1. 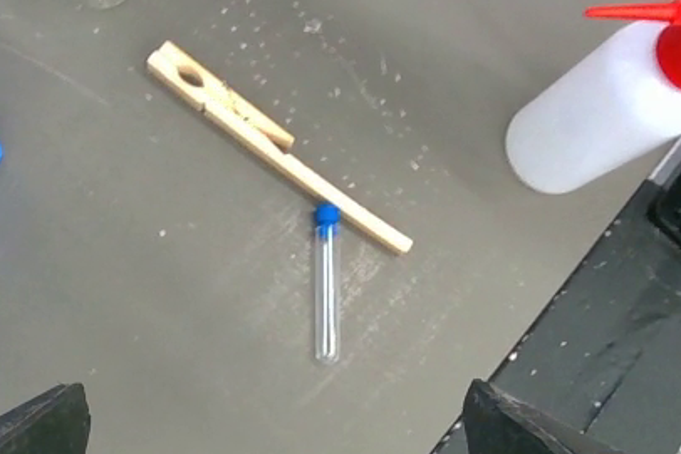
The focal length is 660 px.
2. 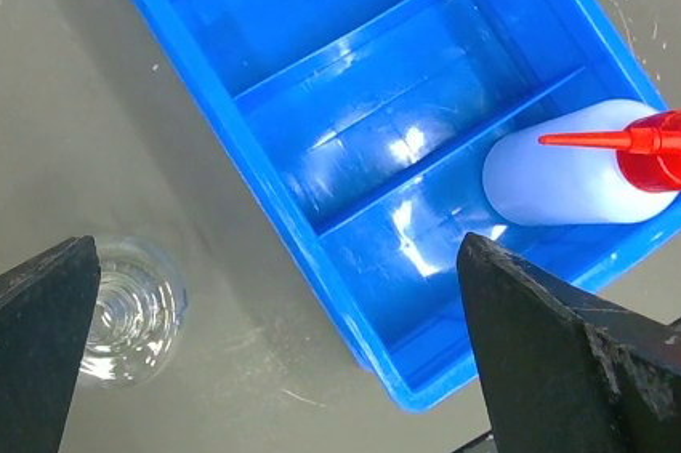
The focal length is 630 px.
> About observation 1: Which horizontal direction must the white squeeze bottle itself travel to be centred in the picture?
left
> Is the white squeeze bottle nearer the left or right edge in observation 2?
right
